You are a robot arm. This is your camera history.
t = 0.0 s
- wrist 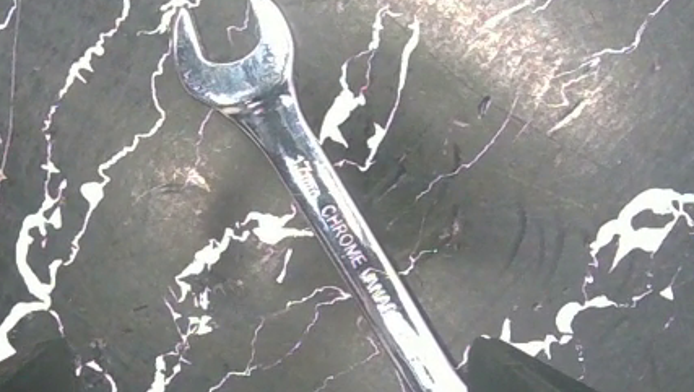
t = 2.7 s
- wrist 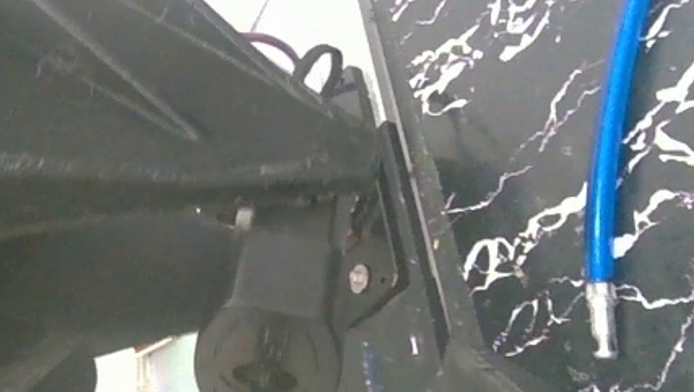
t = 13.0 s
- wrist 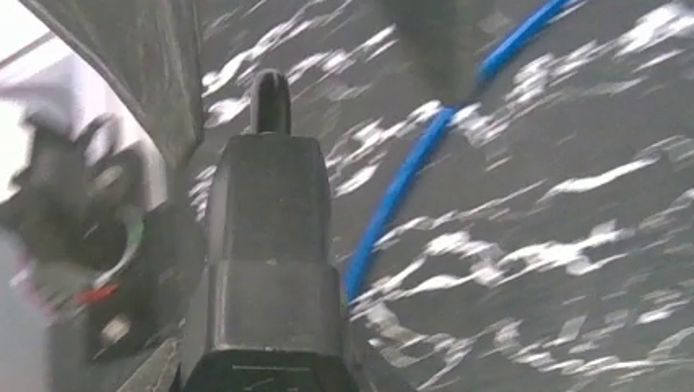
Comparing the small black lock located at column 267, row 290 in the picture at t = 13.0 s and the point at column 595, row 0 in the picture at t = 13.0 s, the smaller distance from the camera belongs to the small black lock located at column 267, row 290 in the picture at t = 13.0 s.
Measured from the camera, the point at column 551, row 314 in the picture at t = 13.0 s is 429 millimetres away.
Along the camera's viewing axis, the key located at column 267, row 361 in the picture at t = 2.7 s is 129 millimetres out.
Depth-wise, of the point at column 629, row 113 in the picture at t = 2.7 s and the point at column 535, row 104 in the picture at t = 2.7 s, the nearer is the point at column 629, row 113 in the picture at t = 2.7 s.
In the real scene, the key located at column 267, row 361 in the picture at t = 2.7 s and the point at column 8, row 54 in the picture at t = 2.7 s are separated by 72 millimetres, point to point.
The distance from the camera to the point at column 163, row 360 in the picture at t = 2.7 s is 813 millimetres.
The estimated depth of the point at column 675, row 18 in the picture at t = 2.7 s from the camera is 318 millimetres.
